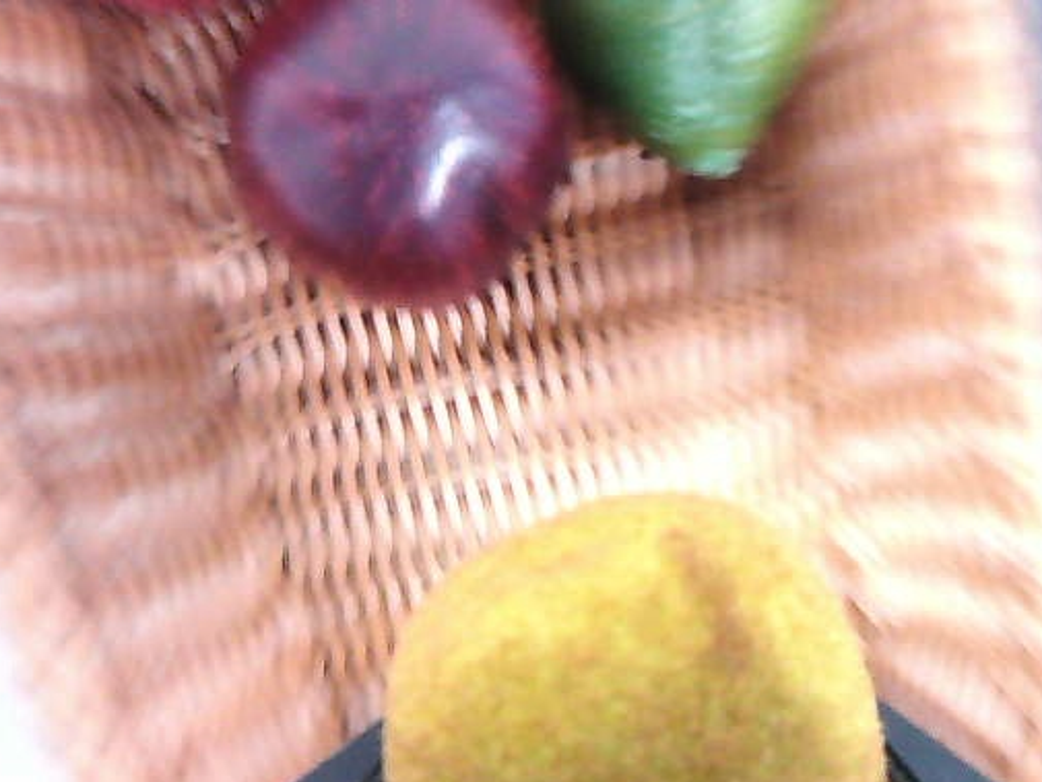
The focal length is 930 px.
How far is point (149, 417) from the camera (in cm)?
19.9
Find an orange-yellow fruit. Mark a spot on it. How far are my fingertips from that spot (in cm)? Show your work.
Where the fingertips would meet: pixel (650, 721), depth ≈ 12.3 cm
Orange-yellow fruit: pixel (634, 752), depth ≈ 8.3 cm
Ahead = object depth − fingertip depth = 8.3 − 12.3 = -4.0 cm
Right of the fingertips ≈ -0.2 cm
Down from the fingertips ≈ -0.7 cm
Straight-line distance = √(ahead² + right² + down²) = √((-4.0)² + (-0.2)² + (-0.7)²) = 4.1 cm
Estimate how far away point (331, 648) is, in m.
0.232
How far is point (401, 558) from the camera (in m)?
0.231
